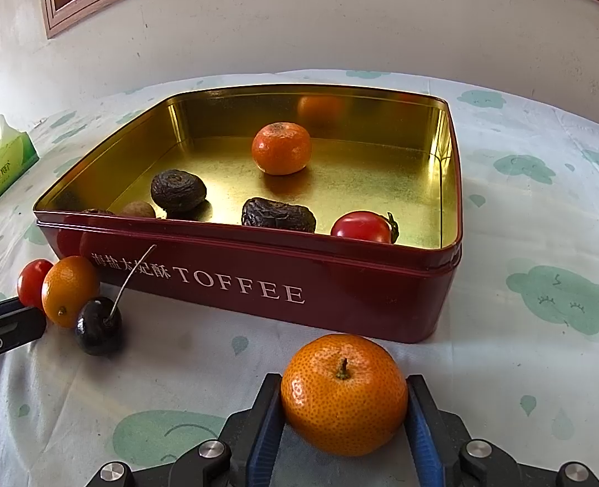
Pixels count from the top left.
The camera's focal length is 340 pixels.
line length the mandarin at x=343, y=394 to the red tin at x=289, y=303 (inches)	2
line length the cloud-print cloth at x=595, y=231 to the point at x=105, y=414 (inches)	12
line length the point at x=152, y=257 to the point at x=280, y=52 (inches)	22
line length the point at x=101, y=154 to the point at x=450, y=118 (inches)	10
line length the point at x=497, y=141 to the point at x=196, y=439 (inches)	13
